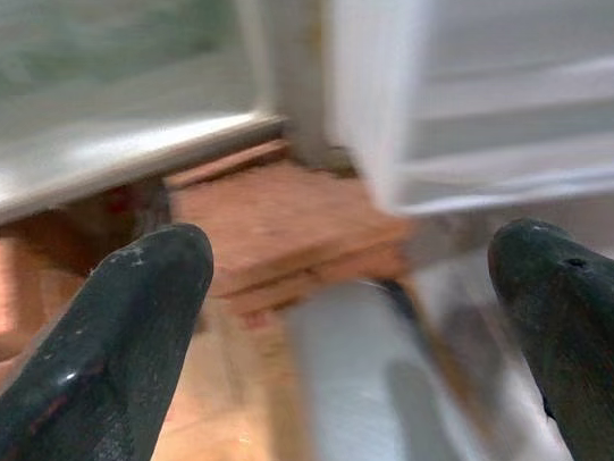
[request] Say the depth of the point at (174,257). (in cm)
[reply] 8.2
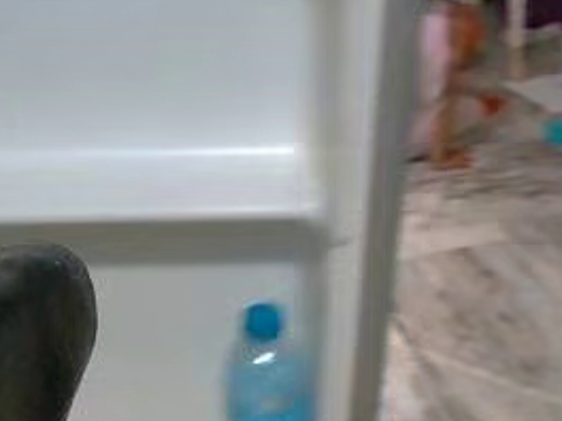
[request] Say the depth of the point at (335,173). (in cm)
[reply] 52.3
